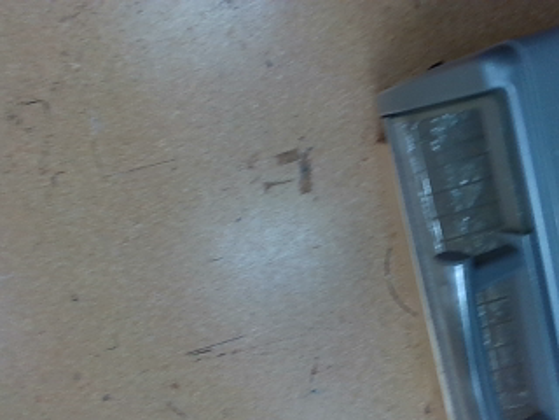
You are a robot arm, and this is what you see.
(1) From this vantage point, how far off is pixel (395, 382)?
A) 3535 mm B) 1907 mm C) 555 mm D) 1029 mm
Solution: C
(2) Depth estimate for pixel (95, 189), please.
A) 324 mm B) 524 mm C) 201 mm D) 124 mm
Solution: B
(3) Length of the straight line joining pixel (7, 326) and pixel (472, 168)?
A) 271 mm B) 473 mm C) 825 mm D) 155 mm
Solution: B
